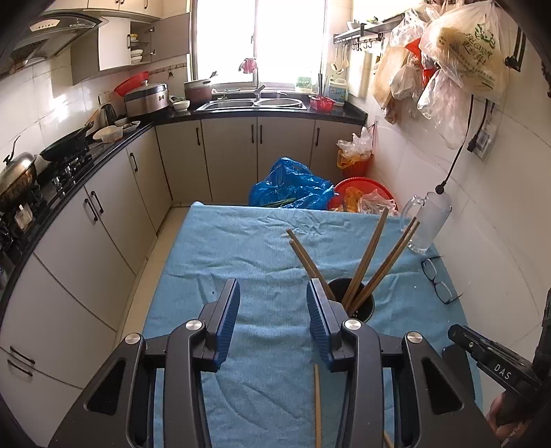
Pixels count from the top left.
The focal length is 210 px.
1. Camera distance of the spot at pixel (225, 398) (cm)?
24.1
2. I need to know which is nearer the camera, the spot at pixel (211, 117) or the spot at pixel (303, 388).
spot at pixel (303, 388)
3. Check whether the distance from the camera to the spot at pixel (375, 108) exceeds 50 cm.
Yes
